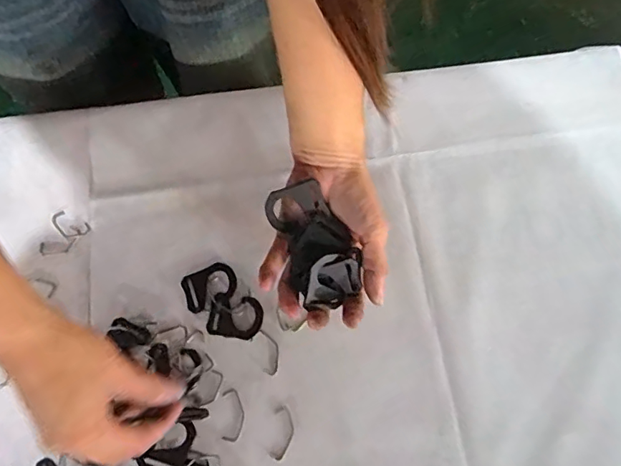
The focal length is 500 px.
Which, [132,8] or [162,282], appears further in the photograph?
[132,8]

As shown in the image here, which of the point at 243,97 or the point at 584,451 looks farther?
the point at 243,97

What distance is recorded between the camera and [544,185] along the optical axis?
17.10 inches

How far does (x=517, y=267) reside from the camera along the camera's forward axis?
16.21 inches

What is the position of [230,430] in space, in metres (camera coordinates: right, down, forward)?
(-0.062, 0.154, 0.398)

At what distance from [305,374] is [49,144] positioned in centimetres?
30.7

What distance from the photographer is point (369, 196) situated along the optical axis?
36.8cm

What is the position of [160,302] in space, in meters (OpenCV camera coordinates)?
(-0.125, 0.058, 0.429)

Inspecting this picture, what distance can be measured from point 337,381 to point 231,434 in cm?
9.1

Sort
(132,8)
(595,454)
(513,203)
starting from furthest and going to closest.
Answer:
(132,8) → (513,203) → (595,454)

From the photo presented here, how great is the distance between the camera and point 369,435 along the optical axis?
39.1 cm

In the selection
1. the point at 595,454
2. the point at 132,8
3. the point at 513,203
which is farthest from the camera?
the point at 132,8

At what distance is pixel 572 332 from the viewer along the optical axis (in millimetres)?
396

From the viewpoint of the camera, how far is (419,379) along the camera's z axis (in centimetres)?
40.2

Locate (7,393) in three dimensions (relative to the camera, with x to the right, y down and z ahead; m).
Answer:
(-0.241, 0.128, 0.415)

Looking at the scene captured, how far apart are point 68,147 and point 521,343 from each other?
1.401ft

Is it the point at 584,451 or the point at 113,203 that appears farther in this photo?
the point at 113,203

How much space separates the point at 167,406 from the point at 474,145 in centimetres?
33.1

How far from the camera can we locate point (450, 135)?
451 mm

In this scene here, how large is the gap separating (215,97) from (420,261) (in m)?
0.24

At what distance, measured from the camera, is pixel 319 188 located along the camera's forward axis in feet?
1.22

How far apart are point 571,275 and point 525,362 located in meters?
0.08

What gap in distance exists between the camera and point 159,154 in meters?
0.47
